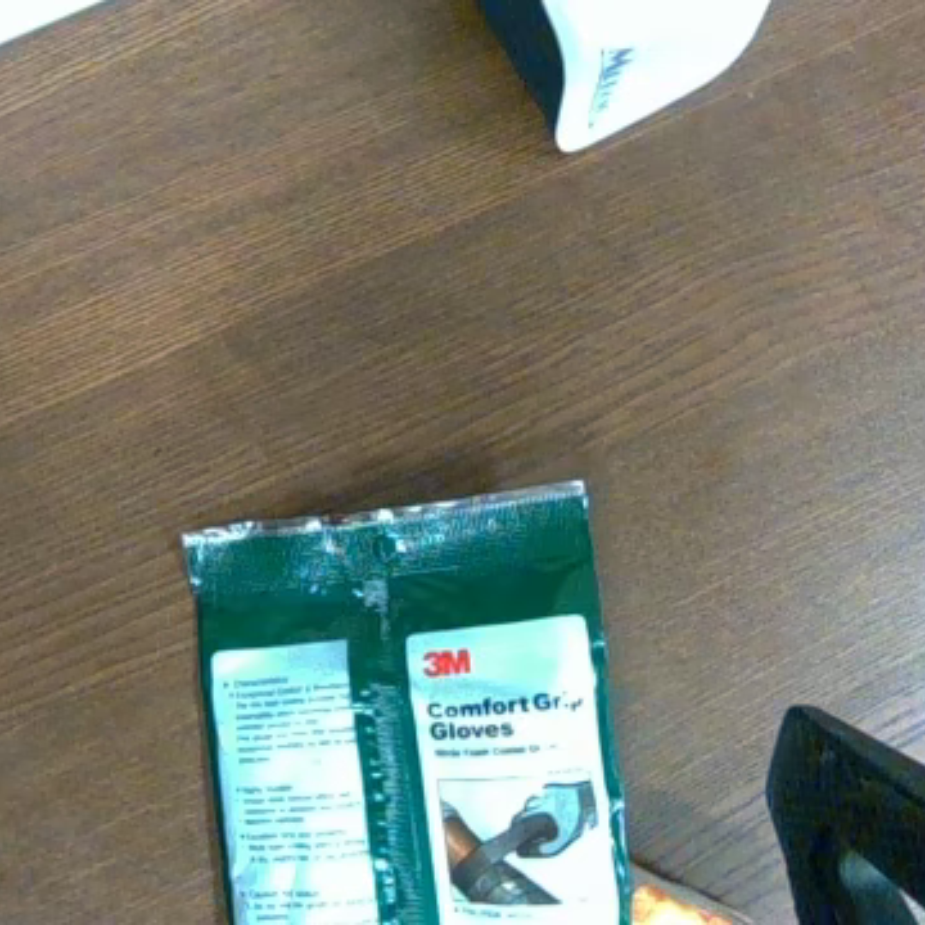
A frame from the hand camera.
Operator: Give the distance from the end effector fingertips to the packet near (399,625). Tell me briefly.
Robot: 190 millimetres in a straight line.
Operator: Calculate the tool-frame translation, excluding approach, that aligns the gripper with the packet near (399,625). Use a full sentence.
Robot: It's 12 millimetres right and 102 millimetres down in the gripper's frame.
